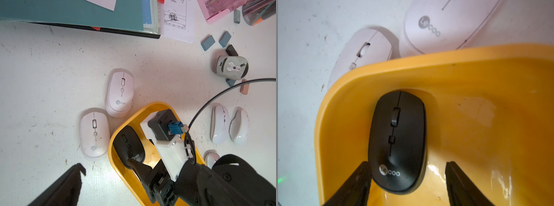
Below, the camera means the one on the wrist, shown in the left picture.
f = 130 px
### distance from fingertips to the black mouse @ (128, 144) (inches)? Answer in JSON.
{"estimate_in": 8}

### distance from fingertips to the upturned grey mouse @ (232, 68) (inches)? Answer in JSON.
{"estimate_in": 16}

